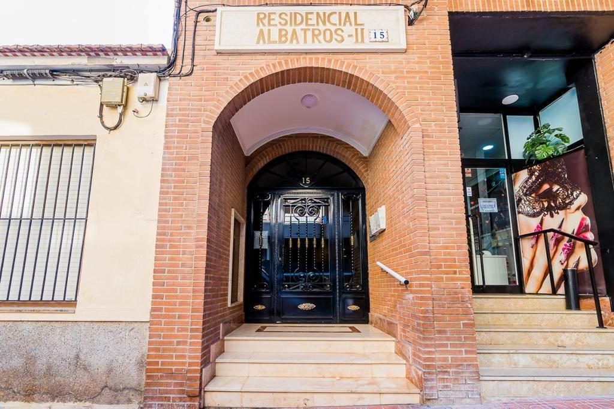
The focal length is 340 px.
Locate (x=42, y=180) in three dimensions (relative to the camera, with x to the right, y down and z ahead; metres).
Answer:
(-3.02, -0.27, 3.88)

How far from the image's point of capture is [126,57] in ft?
12.8

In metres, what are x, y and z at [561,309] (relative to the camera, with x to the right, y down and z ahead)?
(3.46, 1.43, 4.63)

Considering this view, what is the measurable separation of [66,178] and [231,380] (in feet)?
9.53

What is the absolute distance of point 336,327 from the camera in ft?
16.8

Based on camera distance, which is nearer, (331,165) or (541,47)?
(541,47)

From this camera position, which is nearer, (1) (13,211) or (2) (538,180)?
(1) (13,211)

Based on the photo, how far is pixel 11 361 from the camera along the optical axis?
3.43 metres

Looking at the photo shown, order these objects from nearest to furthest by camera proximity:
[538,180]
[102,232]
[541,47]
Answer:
1. [102,232]
2. [541,47]
3. [538,180]

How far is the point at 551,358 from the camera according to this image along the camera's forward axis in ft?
11.8

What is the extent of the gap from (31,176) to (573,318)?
267 inches

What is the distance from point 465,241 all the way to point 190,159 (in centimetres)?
303

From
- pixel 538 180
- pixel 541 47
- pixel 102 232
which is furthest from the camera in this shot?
pixel 538 180

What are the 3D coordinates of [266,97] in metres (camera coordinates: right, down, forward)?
(-0.54, -1.43, 4.56)

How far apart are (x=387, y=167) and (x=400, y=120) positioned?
2.83 ft

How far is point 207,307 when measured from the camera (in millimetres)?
3578

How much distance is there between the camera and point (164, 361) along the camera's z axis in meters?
3.33

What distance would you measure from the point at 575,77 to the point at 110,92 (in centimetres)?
609

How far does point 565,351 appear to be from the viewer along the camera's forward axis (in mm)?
3584

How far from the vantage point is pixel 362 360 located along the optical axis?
12.2 feet

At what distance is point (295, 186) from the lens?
233 inches

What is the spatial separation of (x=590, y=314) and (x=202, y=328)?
4687mm

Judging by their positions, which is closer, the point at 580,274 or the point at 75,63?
the point at 75,63
